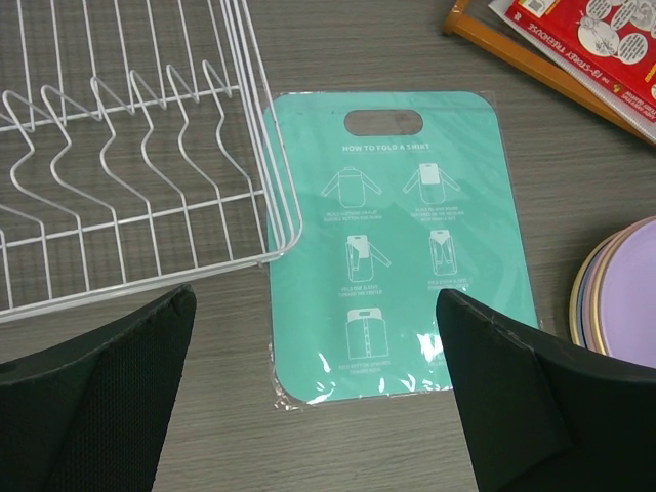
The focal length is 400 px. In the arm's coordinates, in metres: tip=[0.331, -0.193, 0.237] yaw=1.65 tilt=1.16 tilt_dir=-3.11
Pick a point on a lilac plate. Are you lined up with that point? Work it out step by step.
Lilac plate: pixel (627, 299)
Going straight down, the gripper lands at: (298, 337)
Offset right in the image ≈ 0.295 m
Offset up in the image ≈ 0.029 m
Image right, in the arm's axes = (cos(yaw), sin(yaw)) = (cos(1.65), sin(1.65)) = (-0.079, 0.997)
Image up, in the arm's axes = (-sin(yaw), cos(yaw)) = (-0.997, -0.079)
Move = offset right · image right + offset up · image up = 0.295 · (-0.079, 0.997) + 0.029 · (-0.997, -0.079) = (-0.052, 0.292) m
Goal = tip + move = (0.331, -0.193) + (-0.052, 0.292) = (0.279, 0.099) m
Distance to move = √((-0.052)² + 0.292²) = 0.297 m
Lined up (within 0.02 m)? 0.297 ≥ 0.02, so no
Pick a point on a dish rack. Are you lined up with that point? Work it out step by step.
Dish rack: pixel (110, 212)
Going straight down, the gripper lands at: (298, 337)
Offset right in the image ≈ -0.174 m
Offset up in the image ≈ 0.110 m
Image right, in the arm's axes = (cos(yaw), sin(yaw)) = (cos(1.65), sin(1.65)) = (-0.079, 0.997)
Image up, in the arm's axes = (-sin(yaw), cos(yaw)) = (-0.997, -0.079)
Move = offset right · image right + offset up · image up = -0.174 · (-0.079, 0.997) + 0.110 · (-0.997, -0.079) = (-0.096, -0.182) m
Goal = tip + move = (0.331, -0.193) + (-0.096, -0.182) = (0.235, -0.375) m
Distance to move = √((-0.096)² + (-0.182)²) = 0.206 m
Lined up (within 0.02 m)? 0.206 ≥ 0.02, so no
